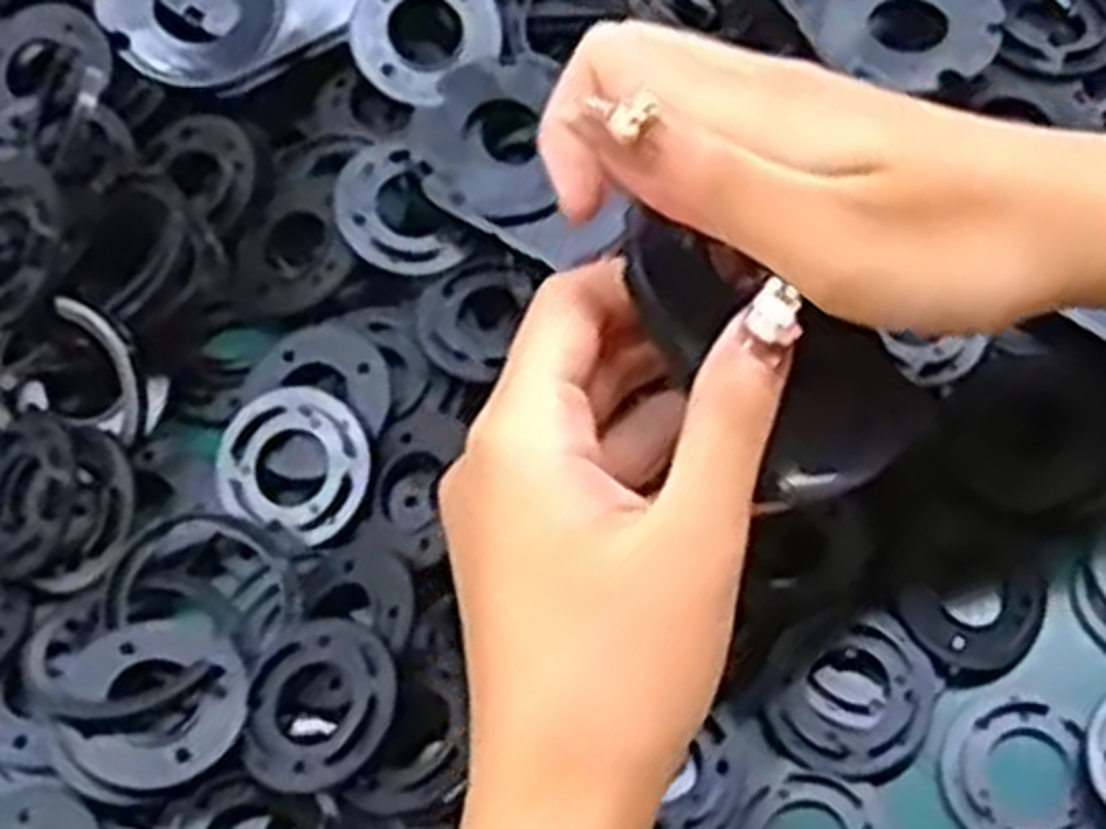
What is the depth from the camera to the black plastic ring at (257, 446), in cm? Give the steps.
Opposite edges: (308, 385), (308, 547)
True span parallel to the image plane ≈ 4.5 cm
Span in pixels = 547 - 385 = 162 px
Focal length ≈ 1490 px
Depth = focal length · true span / span in pixels = 1490 · 4.5 / 162 = 41.4 cm
